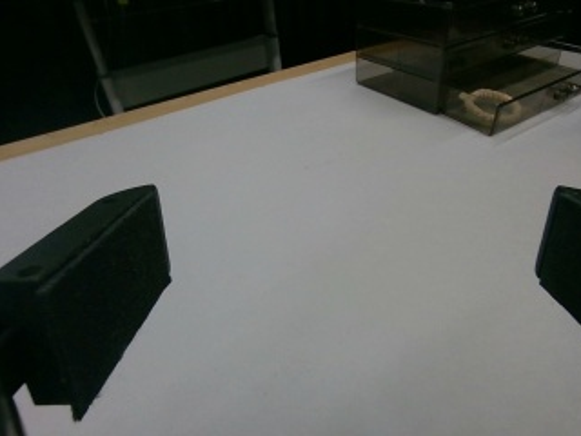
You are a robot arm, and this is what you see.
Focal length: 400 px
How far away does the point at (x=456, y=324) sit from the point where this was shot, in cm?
About 20.3 centimeters
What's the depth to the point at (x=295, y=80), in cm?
About 52.6 centimeters
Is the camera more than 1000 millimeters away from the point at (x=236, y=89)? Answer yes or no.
No
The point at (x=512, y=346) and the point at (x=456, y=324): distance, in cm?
About 2.8 centimeters
